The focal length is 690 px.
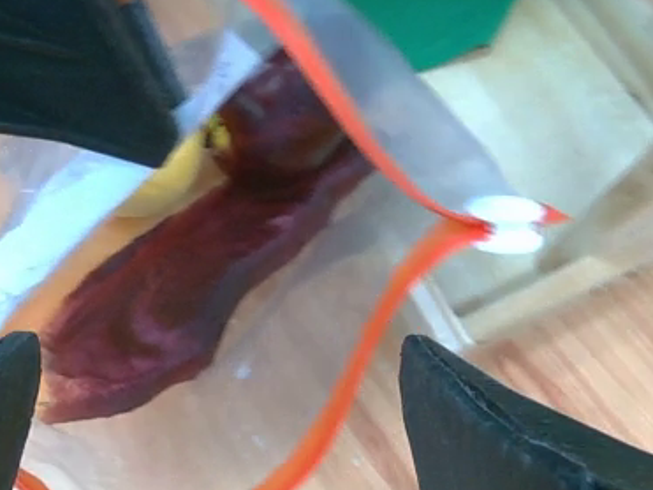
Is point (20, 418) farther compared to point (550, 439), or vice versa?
point (20, 418)

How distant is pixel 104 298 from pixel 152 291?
0.020 m

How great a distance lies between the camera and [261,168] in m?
0.316

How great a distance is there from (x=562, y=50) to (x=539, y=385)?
0.235 meters

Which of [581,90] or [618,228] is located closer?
[618,228]

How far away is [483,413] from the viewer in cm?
10.3

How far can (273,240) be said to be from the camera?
317 mm

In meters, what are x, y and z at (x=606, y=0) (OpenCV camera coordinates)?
(0.181, -0.159, 0.471)

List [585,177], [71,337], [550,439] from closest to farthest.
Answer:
[550,439] → [71,337] → [585,177]

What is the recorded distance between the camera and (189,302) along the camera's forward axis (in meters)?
0.284

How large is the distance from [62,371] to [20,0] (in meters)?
0.154

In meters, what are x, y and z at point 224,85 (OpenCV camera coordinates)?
(-0.026, -0.040, 0.170)

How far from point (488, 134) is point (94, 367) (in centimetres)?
31.2

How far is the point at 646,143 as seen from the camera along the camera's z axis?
1.545 ft

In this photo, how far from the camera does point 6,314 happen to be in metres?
0.188

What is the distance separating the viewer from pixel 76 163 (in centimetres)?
17.8

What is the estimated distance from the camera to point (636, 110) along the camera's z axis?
0.480 metres

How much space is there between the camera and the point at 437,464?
0.125 meters

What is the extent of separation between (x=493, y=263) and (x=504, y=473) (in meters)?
0.343

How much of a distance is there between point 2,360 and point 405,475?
29.6cm

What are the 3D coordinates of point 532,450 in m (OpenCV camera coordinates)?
(0.025, 0.026, 0.088)

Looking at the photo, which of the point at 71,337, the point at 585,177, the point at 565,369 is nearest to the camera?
the point at 71,337

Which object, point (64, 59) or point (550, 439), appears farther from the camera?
point (64, 59)
